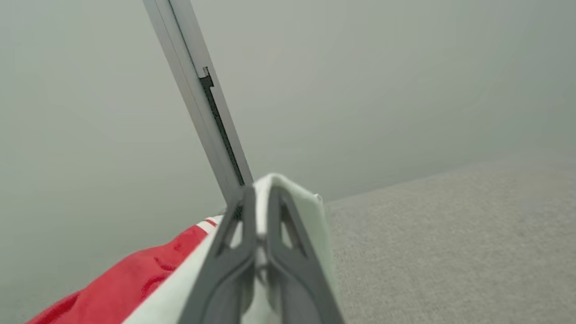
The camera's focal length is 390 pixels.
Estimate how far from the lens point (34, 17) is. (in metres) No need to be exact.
About 0.59 metres.
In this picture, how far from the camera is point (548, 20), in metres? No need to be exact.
About 0.61 metres.
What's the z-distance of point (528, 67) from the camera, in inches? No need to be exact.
It's roughly 25 inches from the lens.
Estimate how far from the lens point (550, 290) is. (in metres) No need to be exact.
The depth is 0.24 metres.
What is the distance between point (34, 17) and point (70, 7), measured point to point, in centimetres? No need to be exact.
Roughly 6 centimetres.
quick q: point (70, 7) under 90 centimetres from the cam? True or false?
true
